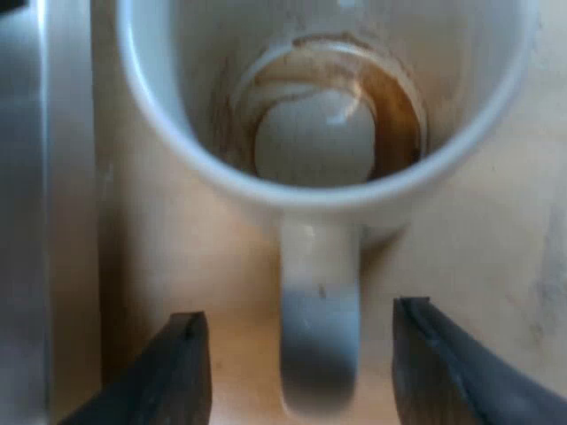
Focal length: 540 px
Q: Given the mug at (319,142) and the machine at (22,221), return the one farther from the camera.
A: The mug
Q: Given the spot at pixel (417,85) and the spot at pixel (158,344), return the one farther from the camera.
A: The spot at pixel (417,85)
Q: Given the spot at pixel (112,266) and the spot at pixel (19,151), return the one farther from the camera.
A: The spot at pixel (112,266)
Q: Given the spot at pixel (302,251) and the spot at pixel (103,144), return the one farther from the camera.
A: The spot at pixel (103,144)
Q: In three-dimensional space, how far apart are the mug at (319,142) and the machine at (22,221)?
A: Roughly 10.2 cm
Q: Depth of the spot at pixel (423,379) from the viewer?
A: Roughly 10.7 cm
